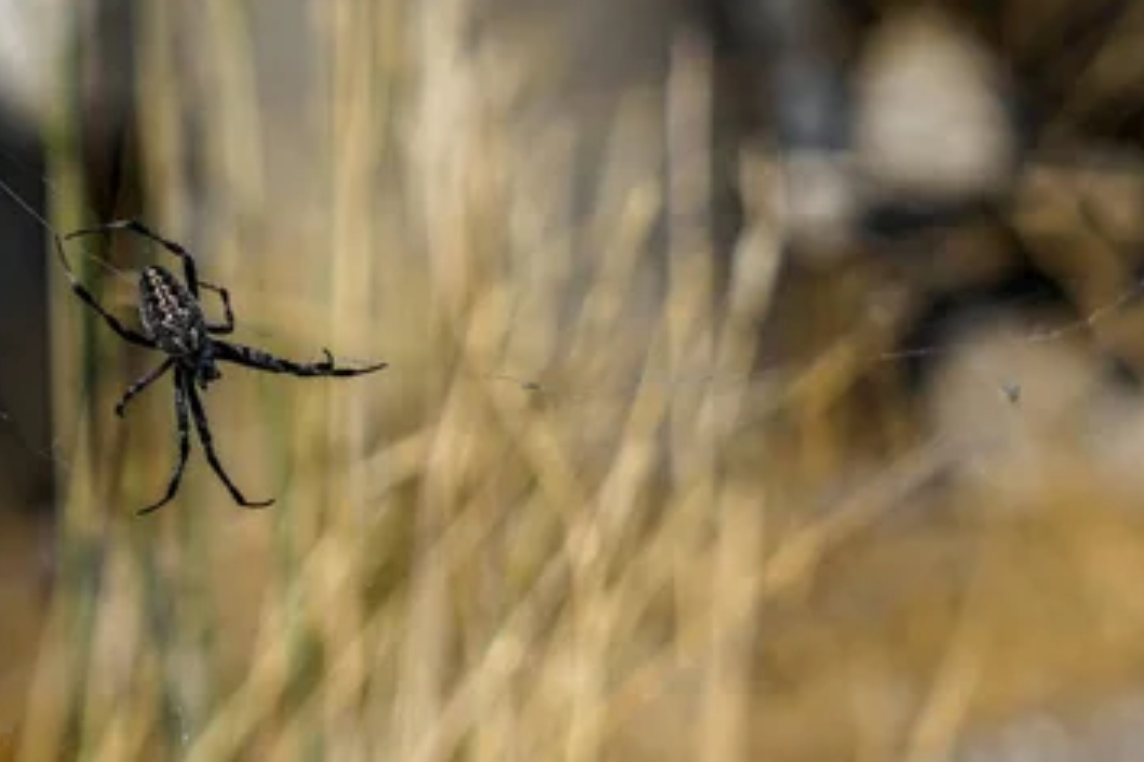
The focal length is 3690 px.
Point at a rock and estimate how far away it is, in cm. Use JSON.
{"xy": [931, 111], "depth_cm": 286.2}
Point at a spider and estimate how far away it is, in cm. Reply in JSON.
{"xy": [189, 348], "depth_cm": 52.6}
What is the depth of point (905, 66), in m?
2.91
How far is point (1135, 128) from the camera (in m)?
2.72
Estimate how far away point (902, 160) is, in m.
2.82
